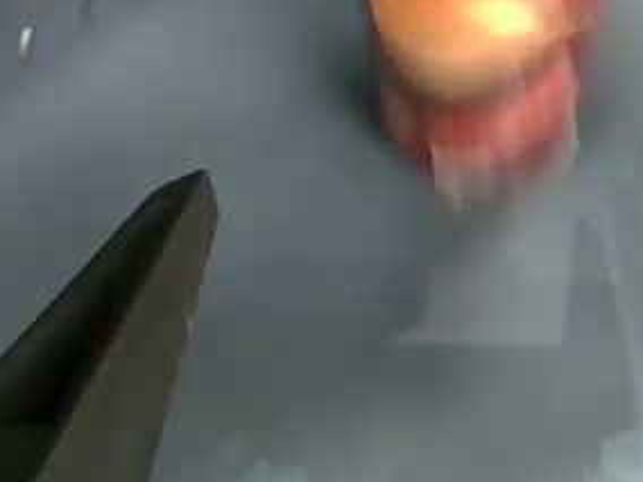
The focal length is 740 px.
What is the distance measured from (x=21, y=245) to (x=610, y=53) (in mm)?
213

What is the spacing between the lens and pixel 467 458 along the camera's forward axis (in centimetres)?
20.8

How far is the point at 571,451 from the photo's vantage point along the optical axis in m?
0.202

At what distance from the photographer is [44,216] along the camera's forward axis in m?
0.268

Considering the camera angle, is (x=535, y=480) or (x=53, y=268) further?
(x=53, y=268)

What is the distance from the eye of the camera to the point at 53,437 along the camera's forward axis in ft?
0.265

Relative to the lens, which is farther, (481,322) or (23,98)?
(23,98)

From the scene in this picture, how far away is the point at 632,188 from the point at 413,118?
0.078 m

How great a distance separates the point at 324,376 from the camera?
226mm

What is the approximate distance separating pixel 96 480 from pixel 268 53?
8.37 inches

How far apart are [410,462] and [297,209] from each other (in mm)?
91

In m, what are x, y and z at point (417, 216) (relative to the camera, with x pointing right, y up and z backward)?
(0.033, 0.008, -0.241)

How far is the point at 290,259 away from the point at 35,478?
170mm

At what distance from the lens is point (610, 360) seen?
0.209m

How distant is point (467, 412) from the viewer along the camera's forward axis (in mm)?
213

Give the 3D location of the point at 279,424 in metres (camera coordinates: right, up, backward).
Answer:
(-0.011, -0.055, -0.224)

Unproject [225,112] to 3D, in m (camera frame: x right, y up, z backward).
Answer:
(-0.032, 0.046, -0.271)

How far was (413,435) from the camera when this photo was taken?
214 millimetres

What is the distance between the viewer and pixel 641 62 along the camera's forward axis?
0.809ft

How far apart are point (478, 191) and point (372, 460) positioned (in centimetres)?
9.2

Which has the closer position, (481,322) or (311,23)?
(481,322)
